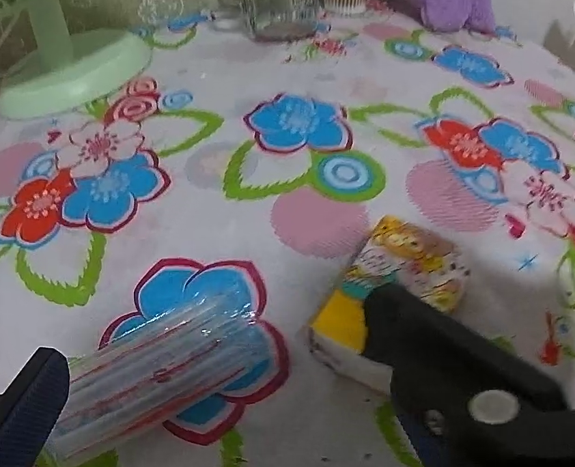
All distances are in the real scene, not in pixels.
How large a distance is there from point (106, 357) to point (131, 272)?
0.063m

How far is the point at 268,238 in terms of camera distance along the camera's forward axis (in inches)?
8.71

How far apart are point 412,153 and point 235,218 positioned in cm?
12.9

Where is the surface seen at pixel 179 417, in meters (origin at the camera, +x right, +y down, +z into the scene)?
(-0.042, 0.075, 0.156)

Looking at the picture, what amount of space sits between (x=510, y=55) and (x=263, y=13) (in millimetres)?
285

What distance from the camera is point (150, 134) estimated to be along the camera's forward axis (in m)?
0.290

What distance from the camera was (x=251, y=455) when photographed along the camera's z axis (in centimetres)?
14.6

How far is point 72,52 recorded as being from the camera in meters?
0.348

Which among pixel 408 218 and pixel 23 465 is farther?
pixel 408 218

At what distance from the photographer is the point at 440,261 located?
18.1 centimetres

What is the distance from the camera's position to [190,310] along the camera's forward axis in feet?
0.579

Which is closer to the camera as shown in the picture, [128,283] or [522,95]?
[128,283]

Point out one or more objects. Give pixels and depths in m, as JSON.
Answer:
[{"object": "tissue pack", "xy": [414, 258], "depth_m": 0.180}]

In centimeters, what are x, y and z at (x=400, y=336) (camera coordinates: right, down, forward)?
(2.4, 2.1, 8.4)

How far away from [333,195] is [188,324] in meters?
0.118

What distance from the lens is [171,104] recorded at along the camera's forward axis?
0.318 meters

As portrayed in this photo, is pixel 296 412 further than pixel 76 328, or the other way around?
pixel 76 328

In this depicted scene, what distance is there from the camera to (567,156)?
0.279 meters
